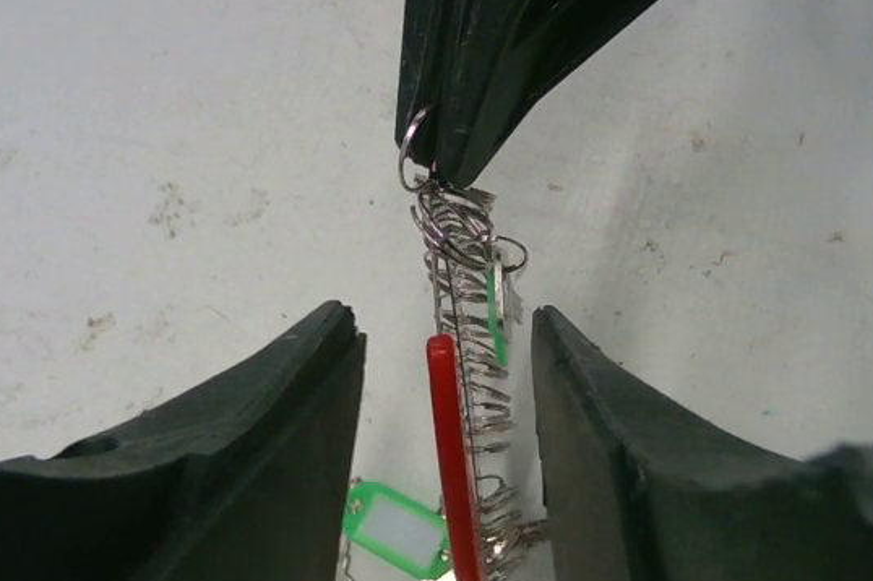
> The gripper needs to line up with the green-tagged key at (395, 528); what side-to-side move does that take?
Left by 0.021 metres.
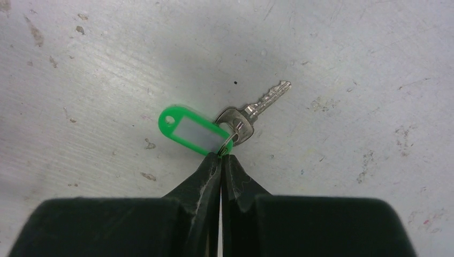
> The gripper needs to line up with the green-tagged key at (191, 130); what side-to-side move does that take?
Left by 0.018 metres.
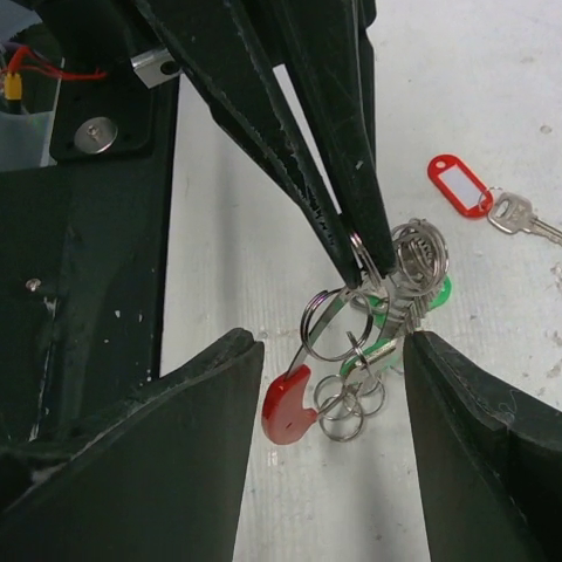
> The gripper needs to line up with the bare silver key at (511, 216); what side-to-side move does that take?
Right by 0.102 metres.
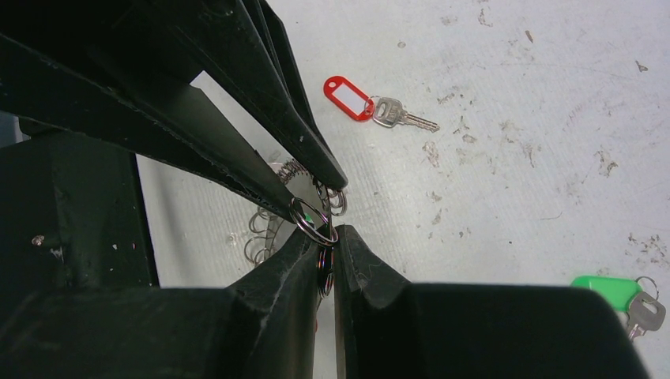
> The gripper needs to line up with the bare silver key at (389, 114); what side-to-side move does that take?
Right by 0.050 metres.
